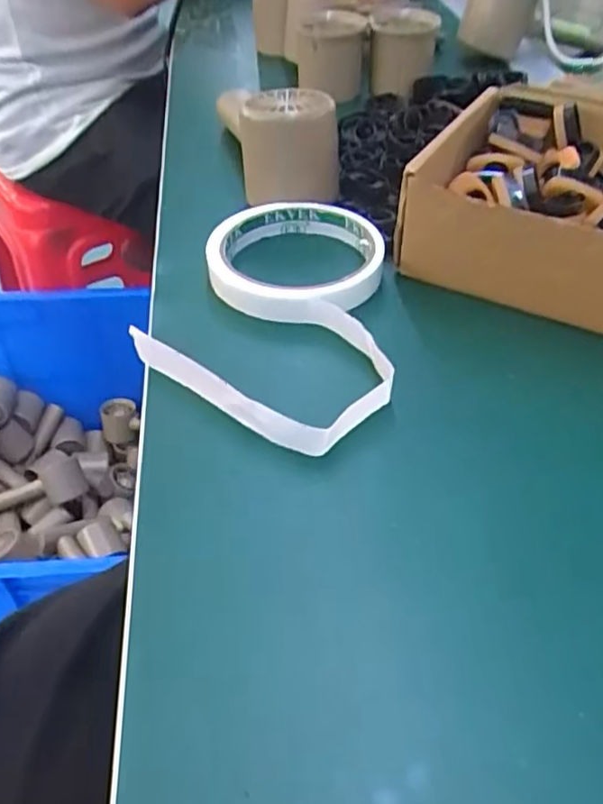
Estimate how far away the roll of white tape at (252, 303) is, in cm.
32.9
